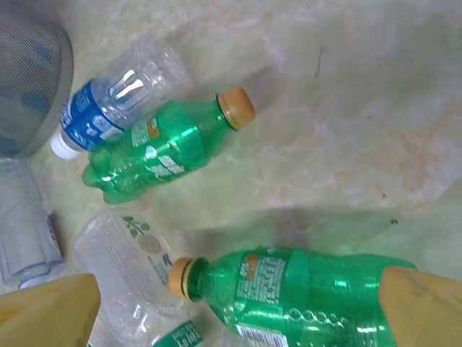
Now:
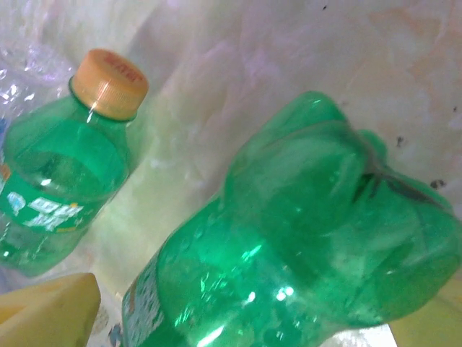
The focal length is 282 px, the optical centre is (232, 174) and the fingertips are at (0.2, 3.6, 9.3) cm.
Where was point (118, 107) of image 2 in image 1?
[238, 120]
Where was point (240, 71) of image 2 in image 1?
[310, 128]
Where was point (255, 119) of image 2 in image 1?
[311, 158]
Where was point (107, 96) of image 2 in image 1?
[236, 112]
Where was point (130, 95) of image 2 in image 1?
[247, 116]
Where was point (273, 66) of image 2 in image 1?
[331, 134]
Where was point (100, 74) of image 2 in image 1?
[239, 100]
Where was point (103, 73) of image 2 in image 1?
[241, 100]
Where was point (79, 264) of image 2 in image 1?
[131, 206]
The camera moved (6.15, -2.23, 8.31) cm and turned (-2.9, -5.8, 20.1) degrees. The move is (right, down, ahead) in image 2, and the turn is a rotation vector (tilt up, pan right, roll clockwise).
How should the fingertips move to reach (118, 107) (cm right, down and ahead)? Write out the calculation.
Same point in image 1: (238, 120)
Lens distortion: small
With the camera's turn undone = (238, 120) rotated by (2.9, 5.8, -20.1) degrees = (245, 101)
Shift in x = 245 - 118 = 127 px
Pixels from centre = 245 - 232 = 13 px
Depth = (focal length × move right - pixels from centre × move ahead) / shift = (282 × 6.15 - 13 × 8.31) / 127 = (1734.3 - 108.03) / 127 = 1626.27 / 127 = 12.8 cm
Right of the camera = (x - centre x) × depth / focal length = (118 - 232) × 12.8 / 282 = -5.2 cm
Down from the camera = (y - centre y) × depth / focal length = (107 - 174) × 12.8 / 282 = -3.0 cm
Offset = (right, down, depth) - fingertips = (-5.2, -3.0, 12.8) - (0.2, 3.6, 9.3) = (-5.4, -6.6, 3.5) cm
Between the fingers? no
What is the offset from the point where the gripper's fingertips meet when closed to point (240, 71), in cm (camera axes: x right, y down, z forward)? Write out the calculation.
Same point in image 1: (310, 128)
Lens distortion: small
With the camera's turn undone = (310, 128) rotated by (2.9, 5.8, -20.1) degrees = (318, 82)
Shift in x = 318 - 240 = 78 px
Pixels from centre = 318 - 232 = 86 px
Depth = (focal length × move right - pixels from centre × move ahead) / shift = (282 × 6.15 - 86 × 8.31) / 78 = (1734.3 - 714.66) / 78 = 1019.64 / 78 = 13.1 cm
Right of the camera = (x - centre x) × depth / focal length = (240 - 232) × 13.1 / 282 = 0.4 cm
Down from the camera = (y - centre y) × depth / focal length = (71 - 174) × 13.1 / 282 = -4.8 cm
Offset = (right, down, depth) - fingertips = (0.4, -4.8, 13.1) - (0.2, 3.6, 9.3) = (0.2, -8.4, 3.8) cm
Between the fingers? no
